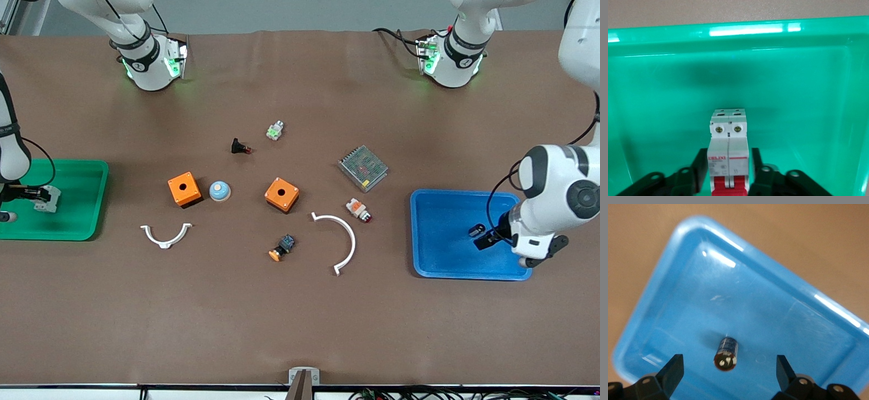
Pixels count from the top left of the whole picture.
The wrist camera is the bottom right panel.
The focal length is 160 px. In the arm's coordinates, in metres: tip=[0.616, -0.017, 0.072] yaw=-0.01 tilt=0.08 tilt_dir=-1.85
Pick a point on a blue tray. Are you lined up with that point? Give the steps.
Blue tray: at (657, 306)
Going straight down, the gripper lands at: (734, 335)
Offset right in the image: about -0.110 m
Offset up in the image: about 0.049 m
Image right, in the arm's axes = (cos(yaw), sin(yaw)) = (cos(-0.01), sin(-0.01)) = (1.000, -0.010)
Image up, in the arm's axes = (-sin(yaw), cos(yaw)) = (0.010, 1.000)
Move = offset right * image right + offset up * image up = -0.110 * (1.000, -0.010) + 0.049 * (0.010, 1.000) = (-0.110, 0.050) m
Target = tip + move = (0.616, -0.017) + (-0.110, 0.050) = (0.506, 0.033) m
Length of the move = sqrt((-0.110)^2 + 0.050^2) = 0.121 m
Lined up (within 0.02 m)? 0.121 >= 0.02, so no
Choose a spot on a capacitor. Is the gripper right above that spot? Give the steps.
Capacitor: at (726, 353)
Going straight down, the gripper lands at: (734, 335)
Offset right in the image: about -0.007 m
Offset up in the image: about -0.008 m
Image right, in the arm's axes = (cos(yaw), sin(yaw)) = (cos(-0.01), sin(-0.01)) = (1.000, -0.010)
Image up, in the arm's axes = (-sin(yaw), cos(yaw)) = (0.010, 1.000)
Move = offset right * image right + offset up * image up = -0.007 * (1.000, -0.010) + (-0.008) * (0.010, 1.000) = (-0.007, -0.008) m
Target = tip + move = (0.616, -0.017) + (-0.007, -0.008) = (0.609, -0.025) m
Length of the move = sqrt((-0.007)^2 + (-0.008)^2) = 0.011 m
Lined up (within 0.02 m)? 0.011 < 0.02, so yes
